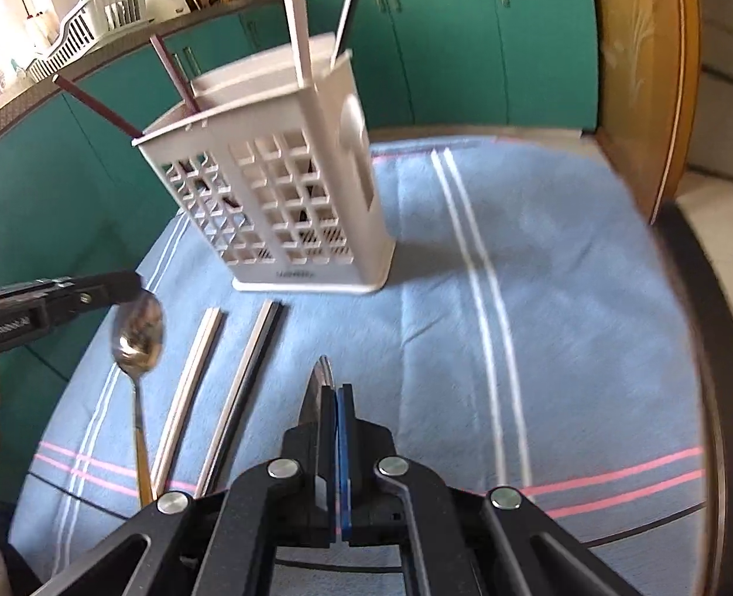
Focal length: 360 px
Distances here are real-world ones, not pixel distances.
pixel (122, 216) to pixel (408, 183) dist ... 625 millimeters
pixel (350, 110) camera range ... 184 millimeters
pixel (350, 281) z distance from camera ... 267 millimeters
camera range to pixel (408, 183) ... 342 millimeters
